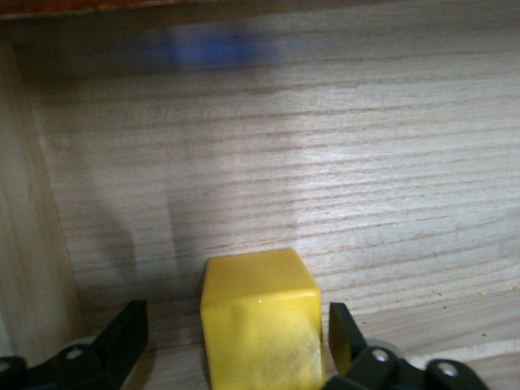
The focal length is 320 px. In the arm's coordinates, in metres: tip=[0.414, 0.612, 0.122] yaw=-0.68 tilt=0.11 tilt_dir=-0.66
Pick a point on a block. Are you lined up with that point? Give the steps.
Block: pixel (260, 321)
Spot straight below the gripper: (241, 310)
Error right in the picture ≈ 0.006 m
Error up in the picture ≈ 0.011 m, ignoring height (the point only appears below the landing spot because of the viewpoint)
Picture right, in the arm's axes = (cos(yaw), sin(yaw)) = (cos(-0.68), sin(-0.68)) = (0.778, -0.629)
Picture up, in the arm's axes = (-sin(yaw), cos(yaw)) = (0.629, 0.778)
Move = error right × picture right + error up × picture up = 0.006 × (0.778, -0.629) + 0.011 × (0.629, 0.778) = (0.012, 0.005) m
New position = tip + move = (0.414, 0.612) + (0.012, 0.005) = (0.426, 0.617) m
Distance to move = √(0.012² + 0.005²) = 0.013 m
Lined up (within 0.02 m)? 0.013 < 0.02, so yes
